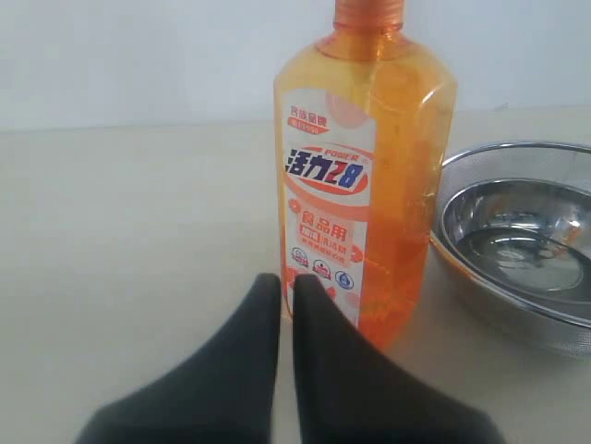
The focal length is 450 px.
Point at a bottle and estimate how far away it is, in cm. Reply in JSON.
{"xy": [370, 186], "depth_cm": 24.3}
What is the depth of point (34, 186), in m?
0.535
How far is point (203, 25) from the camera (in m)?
0.595
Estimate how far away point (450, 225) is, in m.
0.359
